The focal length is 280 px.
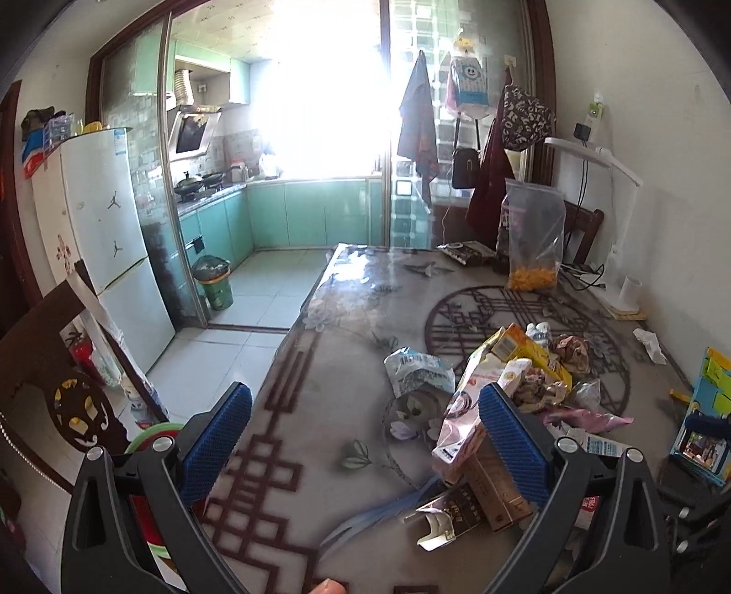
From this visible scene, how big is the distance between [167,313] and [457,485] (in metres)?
1.95

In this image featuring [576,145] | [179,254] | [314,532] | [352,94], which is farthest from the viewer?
[352,94]

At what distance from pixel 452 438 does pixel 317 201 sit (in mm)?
2671

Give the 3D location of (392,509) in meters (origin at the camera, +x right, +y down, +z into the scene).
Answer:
(0.027, 0.208, 0.235)

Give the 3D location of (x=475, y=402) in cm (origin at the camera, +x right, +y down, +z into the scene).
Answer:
(11.7, 10.1, 27.2)

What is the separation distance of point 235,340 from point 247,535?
62.80 inches

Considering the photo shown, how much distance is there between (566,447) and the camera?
0.06 m

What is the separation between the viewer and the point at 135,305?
123.7cm

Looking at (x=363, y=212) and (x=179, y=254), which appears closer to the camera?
(x=179, y=254)

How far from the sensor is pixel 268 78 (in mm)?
2251

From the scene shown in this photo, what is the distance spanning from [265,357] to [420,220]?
43.58 inches

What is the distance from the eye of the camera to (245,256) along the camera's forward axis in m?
2.69

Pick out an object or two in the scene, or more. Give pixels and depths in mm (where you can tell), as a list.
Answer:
- patterned table [320,379]: 394 mm
- blue-white packet [418,373]: 367 mm
- dark chair [55,384]
- white lamp [603,157]

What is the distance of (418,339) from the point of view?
1.539ft

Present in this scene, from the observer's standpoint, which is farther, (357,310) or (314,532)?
(357,310)

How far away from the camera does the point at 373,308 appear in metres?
0.55

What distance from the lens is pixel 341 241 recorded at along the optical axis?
2789mm

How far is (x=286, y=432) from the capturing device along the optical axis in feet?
1.04
